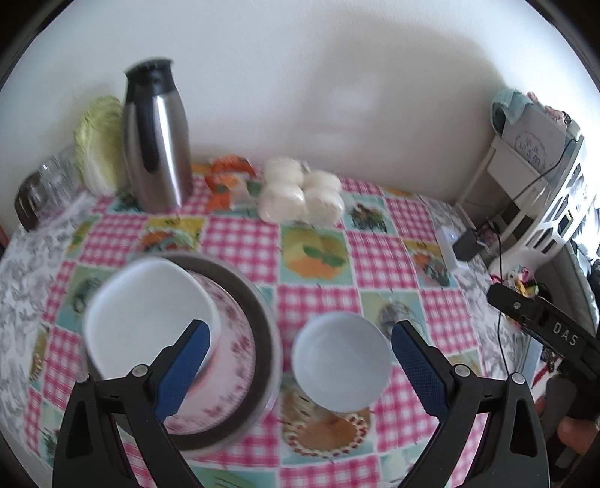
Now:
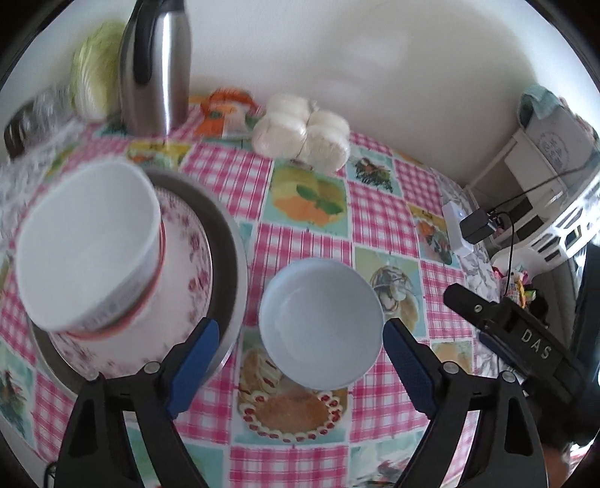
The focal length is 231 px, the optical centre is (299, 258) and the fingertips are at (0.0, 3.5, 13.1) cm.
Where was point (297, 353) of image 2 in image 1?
[326, 387]
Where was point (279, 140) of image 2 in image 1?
[282, 208]
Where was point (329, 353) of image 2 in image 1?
[350, 383]
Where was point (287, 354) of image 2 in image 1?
[318, 389]
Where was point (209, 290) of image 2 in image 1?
[252, 351]
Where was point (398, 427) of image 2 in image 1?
[419, 434]
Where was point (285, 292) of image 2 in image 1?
[310, 342]
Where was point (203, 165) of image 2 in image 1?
[219, 238]
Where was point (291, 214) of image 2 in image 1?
[303, 273]
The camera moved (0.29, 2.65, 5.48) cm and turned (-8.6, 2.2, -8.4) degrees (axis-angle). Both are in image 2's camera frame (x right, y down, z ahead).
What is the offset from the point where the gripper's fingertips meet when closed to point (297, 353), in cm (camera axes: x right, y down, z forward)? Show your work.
In image 1: (326, 387)
Lens distortion: too large to triangulate
Estimated depth ≈ 19.3 cm
Right of the camera ≈ -0.1 cm
Down from the camera ≈ 8.4 cm
From the fingertips = (right, down, depth) − fingertips = (-0.1, 8.4, 19.3) − (0.0, 3.5, 13.1) = (-0.1, 4.9, 6.2) cm
Between the fingers? no
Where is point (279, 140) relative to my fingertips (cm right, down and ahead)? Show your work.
In image 1: (282, 208)
Lens distortion: too large to triangulate
Estimated depth ≈ 28.9 cm
Right of the camera ≈ -2.7 cm
Down from the camera ≈ -16.2 cm
From the fingertips = (right, down, depth) − fingertips = (-2.7, -16.2, 28.9) − (0.0, 3.5, 13.1) = (-2.7, -19.7, 15.8) cm
Between the fingers? no
